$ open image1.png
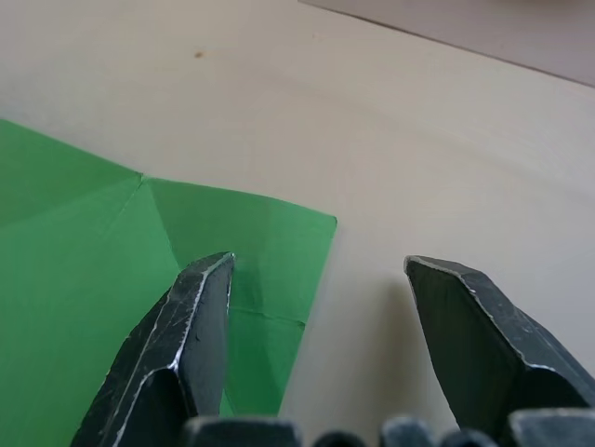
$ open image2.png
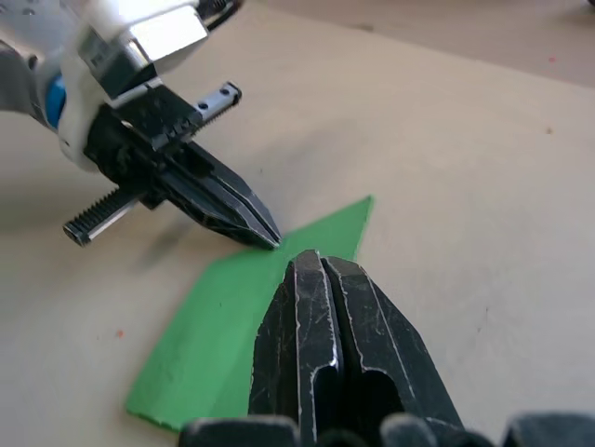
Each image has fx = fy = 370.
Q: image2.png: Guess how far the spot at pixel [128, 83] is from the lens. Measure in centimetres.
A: approximately 15.5 cm
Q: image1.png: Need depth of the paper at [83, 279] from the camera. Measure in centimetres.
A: approximately 11.4 cm
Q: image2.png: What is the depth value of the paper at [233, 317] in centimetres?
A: approximately 16.5 cm
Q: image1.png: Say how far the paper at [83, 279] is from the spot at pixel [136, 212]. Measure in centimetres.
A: approximately 2.7 cm
